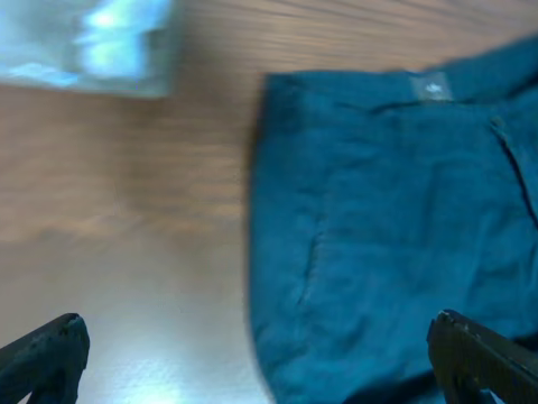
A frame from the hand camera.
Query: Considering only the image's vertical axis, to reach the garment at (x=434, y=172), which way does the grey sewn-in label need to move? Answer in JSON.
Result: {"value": "down"}
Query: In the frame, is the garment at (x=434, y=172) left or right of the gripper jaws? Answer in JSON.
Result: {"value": "right"}
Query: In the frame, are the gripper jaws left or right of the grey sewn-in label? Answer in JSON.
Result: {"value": "left"}
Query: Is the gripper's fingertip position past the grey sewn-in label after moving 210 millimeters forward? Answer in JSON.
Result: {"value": false}
